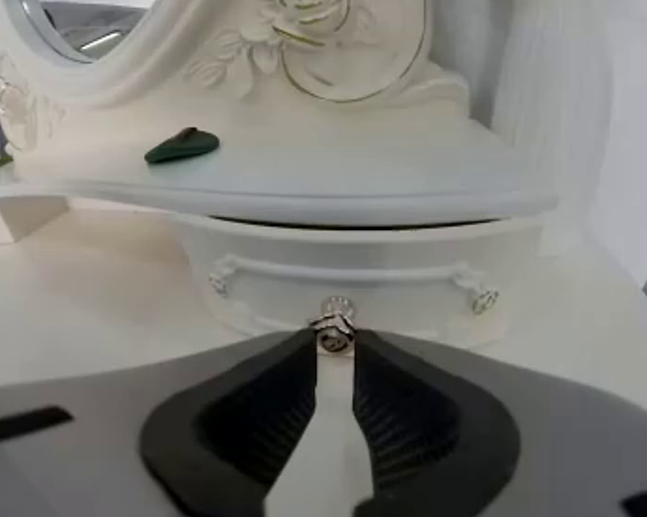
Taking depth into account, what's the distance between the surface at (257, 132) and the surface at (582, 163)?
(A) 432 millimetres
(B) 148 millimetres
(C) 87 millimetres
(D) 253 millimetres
(D) 253 millimetres
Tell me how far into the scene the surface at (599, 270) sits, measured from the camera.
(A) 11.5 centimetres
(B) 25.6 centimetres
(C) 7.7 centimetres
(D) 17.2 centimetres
(D) 17.2 centimetres
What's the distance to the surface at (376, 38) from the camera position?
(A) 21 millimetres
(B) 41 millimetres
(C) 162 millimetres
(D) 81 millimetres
(C) 162 millimetres
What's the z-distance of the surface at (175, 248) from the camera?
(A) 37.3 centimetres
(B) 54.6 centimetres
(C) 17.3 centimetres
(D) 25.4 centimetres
(D) 25.4 centimetres
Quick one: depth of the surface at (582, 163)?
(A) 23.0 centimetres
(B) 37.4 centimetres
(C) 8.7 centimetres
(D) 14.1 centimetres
(D) 14.1 centimetres
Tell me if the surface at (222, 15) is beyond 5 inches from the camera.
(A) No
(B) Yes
(B) Yes
